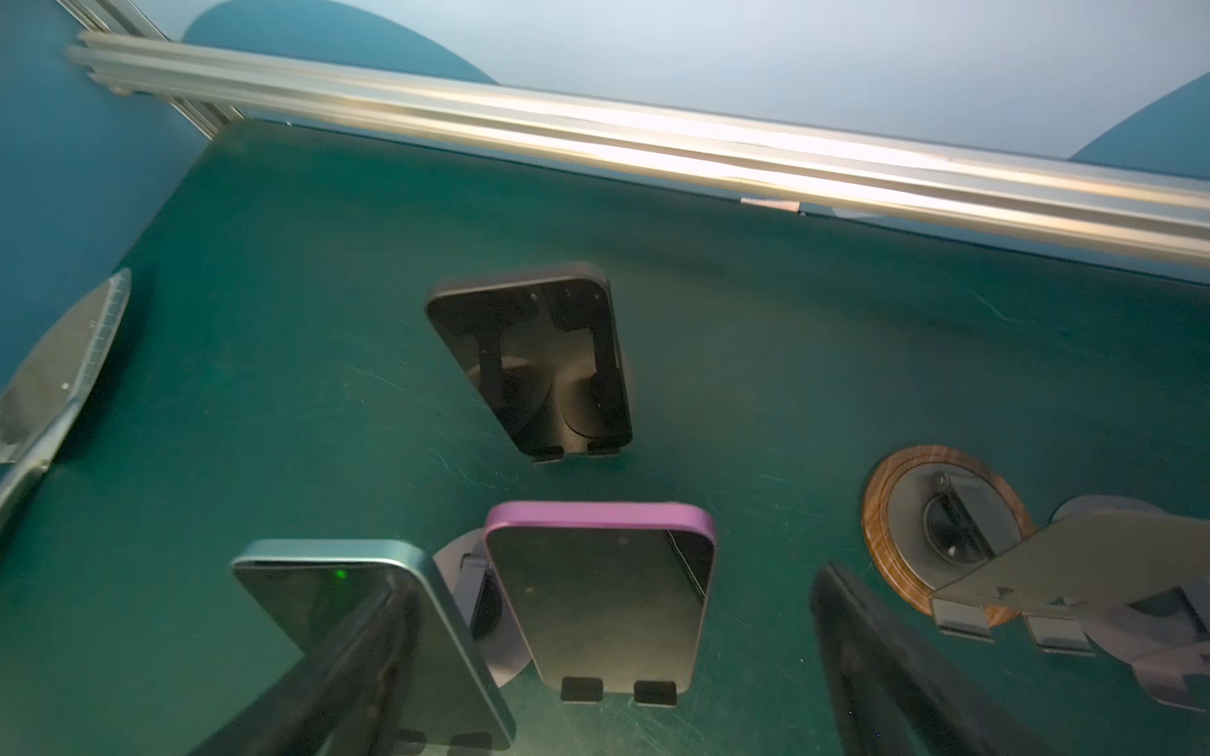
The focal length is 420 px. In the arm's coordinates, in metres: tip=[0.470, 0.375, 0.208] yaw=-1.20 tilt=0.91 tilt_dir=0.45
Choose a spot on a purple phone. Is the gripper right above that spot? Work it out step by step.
Purple phone: at (599, 602)
Going straight down, the gripper lands at: (617, 581)
Gap right in the image ≈ -0.008 m
Gap up in the image ≈ -0.007 m
Image right, in the arm's axes = (cos(yaw), sin(yaw)) = (cos(-1.20), sin(-1.20)) = (0.362, -0.932)
Image up, in the arm's axes = (-sin(yaw), cos(yaw)) = (0.932, 0.362)
Move = gap right × image right + gap up × image up = -0.008 × (0.362, -0.932) + (-0.007) × (0.932, 0.362) = (-0.009, 0.005) m
Goal = tip + move = (0.470, 0.375) + (-0.009, 0.005) = (0.461, 0.380) m
Length of the move = √((-0.009)² + 0.005²) = 0.010 m
Lined up (within 0.02 m)? 0.010 < 0.02, so yes
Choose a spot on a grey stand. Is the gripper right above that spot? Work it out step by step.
Grey stand: at (455, 562)
Going straight down, the gripper lands at: (617, 581)
Gap right in the image ≈ -0.115 m
Gap up in the image ≈ 0.005 m
Image right, in the arm's axes = (cos(yaw), sin(yaw)) = (cos(-1.20), sin(-1.20)) = (0.362, -0.932)
Image up, in the arm's axes = (-sin(yaw), cos(yaw)) = (0.932, 0.362)
Move = gap right × image right + gap up × image up = -0.115 × (0.362, -0.932) + 0.005 × (0.932, 0.362) = (-0.037, 0.109) m
Goal = tip + move = (0.470, 0.375) + (-0.037, 0.109) = (0.433, 0.484) m
Length of the move = √((-0.037)² + 0.109²) = 0.115 m
Lined up (within 0.02 m)? 0.115 ≥ 0.02, so no
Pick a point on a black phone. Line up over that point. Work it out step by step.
Black phone: at (544, 366)
Going straight down, the gripper lands at: (617, 581)
Gap right in the image ≈ -0.034 m
Gap up in the image ≈ 0.081 m
Image right, in the arm's axes = (cos(yaw), sin(yaw)) = (cos(-1.20), sin(-1.20)) = (0.362, -0.932)
Image up, in the arm's axes = (-sin(yaw), cos(yaw)) = (0.932, 0.362)
Move = gap right × image right + gap up × image up = -0.034 × (0.362, -0.932) + 0.081 × (0.932, 0.362) = (0.063, 0.061) m
Goal = tip + move = (0.470, 0.375) + (0.063, 0.061) = (0.533, 0.436) m
Length of the move = √(0.063² + 0.061²) = 0.088 m
Lined up already (within 0.02 m)? 0.088 ≥ 0.02, so no
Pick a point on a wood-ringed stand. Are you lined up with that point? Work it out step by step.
Wood-ringed stand: at (878, 517)
Going straight down, the gripper lands at: (617, 581)
Gap right in the image ≈ 0.147 m
Gap up in the image ≈ 0.025 m
Image right, in the arm's axes = (cos(yaw), sin(yaw)) = (cos(-1.20), sin(-1.20)) = (0.362, -0.932)
Image up, in the arm's axes = (-sin(yaw), cos(yaw)) = (0.932, 0.362)
Move = gap right × image right + gap up × image up = 0.147 × (0.362, -0.932) + 0.025 × (0.932, 0.362) = (0.077, -0.128) m
Goal = tip + move = (0.470, 0.375) + (0.077, -0.128) = (0.547, 0.247) m
Length of the move = √(0.077² + (-0.128)²) = 0.149 m
Lined up (within 0.02 m)? 0.149 ≥ 0.02, so no
